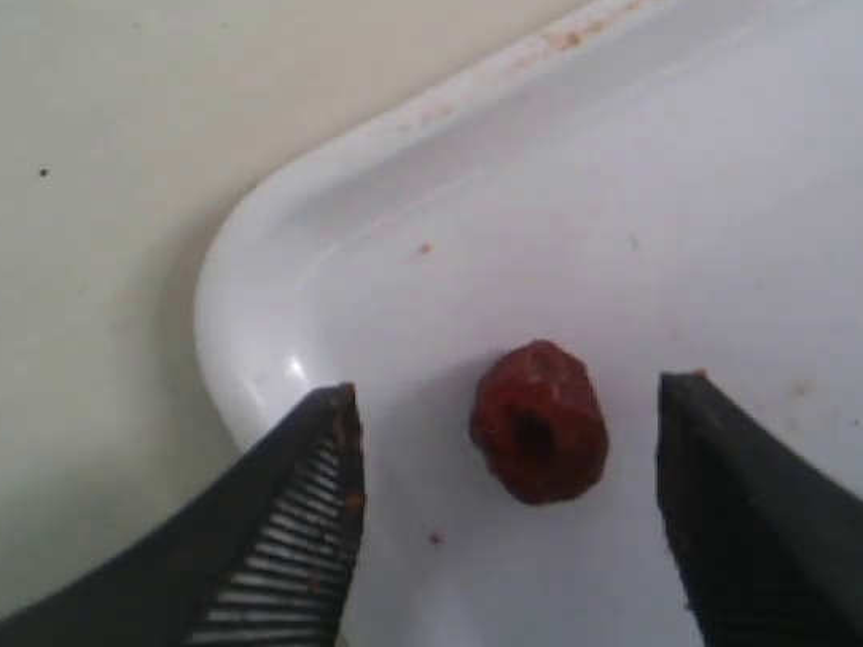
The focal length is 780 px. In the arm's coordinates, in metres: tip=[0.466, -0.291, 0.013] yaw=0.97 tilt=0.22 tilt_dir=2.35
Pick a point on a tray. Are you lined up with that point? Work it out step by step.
Tray: at (733, 172)
Spot straight below the gripper: (502, 408)
Error right in the picture ≈ 0.043 m
Error up in the picture ≈ 0.038 m
Picture right, in the arm's axes = (cos(yaw), sin(yaw)) = (cos(0.97), sin(0.97)) = (0.565, 0.825)
Picture up, in the arm's axes = (-sin(yaw), cos(yaw)) = (-0.825, 0.565)
Move = error right * picture right + error up * picture up = 0.043 * (0.565, 0.825) + 0.038 * (-0.825, 0.565) = (-0.007, 0.057) m
Target = tip + move = (0.466, -0.291) + (-0.007, 0.057) = (0.459, -0.234) m
Length of the move = sqrt((-0.007)^2 + 0.057^2) = 0.057 m
Lined up (within 0.02 m)? 0.057 >= 0.02, so no
